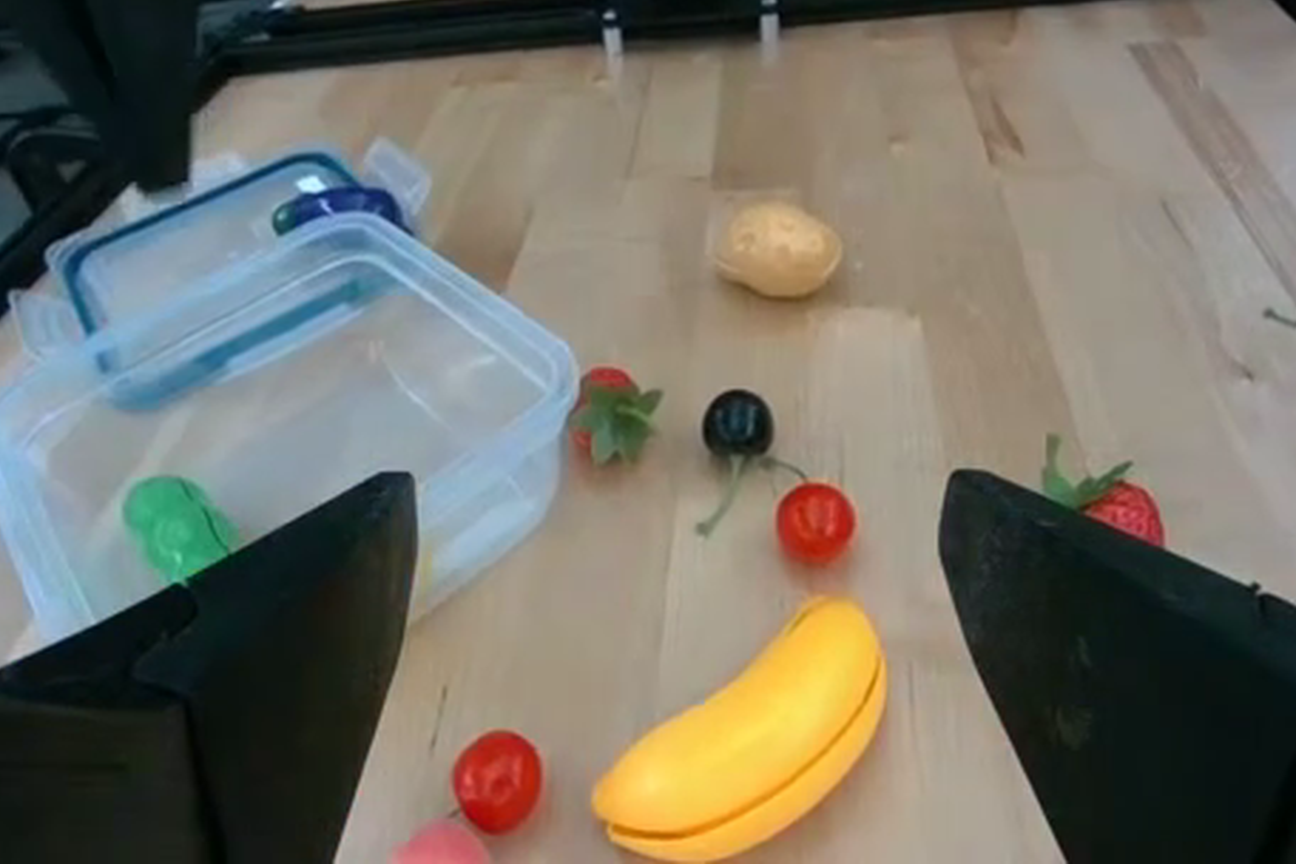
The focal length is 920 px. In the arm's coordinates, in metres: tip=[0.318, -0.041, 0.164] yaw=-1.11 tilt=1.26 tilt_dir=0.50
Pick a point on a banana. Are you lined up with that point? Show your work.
Banana: at (743, 763)
Going straight down, the gripper lands: below the picture
Offset right in the picture ≈ 0.015 m
Offset up in the picture ≈ 0.044 m
Picture right, in the arm's axes = (cos(yaw), sin(yaw)) = (cos(-1.11), sin(-1.11)) = (0.445, -0.896)
Picture up, in the arm's axes = (-sin(yaw), cos(yaw)) = (0.896, 0.445)
Move = offset right × picture right + offset up × picture up = 0.015 × (0.445, -0.896) + 0.044 × (0.896, 0.445) = (0.046, 0.006) m
Target = tip + move = (0.318, -0.041) + (0.046, 0.006) = (0.364, -0.035) m
Distance to move = √(0.046² + 0.006²) = 0.046 m
Lined up (within 0.02 m)? 0.046 ≥ 0.02, so no
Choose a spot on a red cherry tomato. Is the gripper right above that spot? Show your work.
Red cherry tomato: at (495, 765)
Going straight down, the gripper lands: below the picture
Offset right in the picture ≈ -0.050 m
Offset up in the picture ≈ 0.053 m
Picture right, in the arm's axes = (cos(yaw), sin(yaw)) = (cos(-1.11), sin(-1.11)) = (0.445, -0.896)
Picture up, in the arm's axes = (-sin(yaw), cos(yaw)) = (0.896, 0.445)
Move = offset right × picture right + offset up × picture up = -0.050 × (0.445, -0.896) + 0.053 × (0.896, 0.445) = (0.025, 0.068) m
Target = tip + move = (0.318, -0.041) + (0.025, 0.068) = (0.343, 0.027) m
Distance to move = √(0.025² + 0.068²) = 0.072 m
Lined up (within 0.02 m)? 0.072 ≥ 0.02, so no
